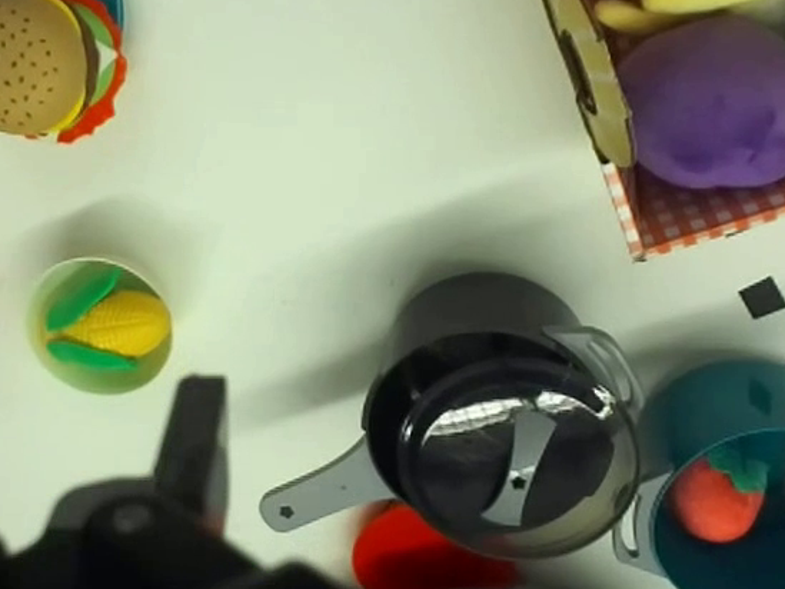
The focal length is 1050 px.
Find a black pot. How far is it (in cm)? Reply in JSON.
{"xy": [476, 313], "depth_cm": 49.4}
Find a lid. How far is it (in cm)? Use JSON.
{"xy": [469, 476], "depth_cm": 49.6}
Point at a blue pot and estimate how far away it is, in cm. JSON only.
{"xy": [757, 568], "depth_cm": 55.4}
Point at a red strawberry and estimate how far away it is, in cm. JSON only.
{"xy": [714, 501], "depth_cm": 53.9}
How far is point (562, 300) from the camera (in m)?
0.540
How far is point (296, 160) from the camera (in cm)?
54.5
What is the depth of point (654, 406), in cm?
56.4
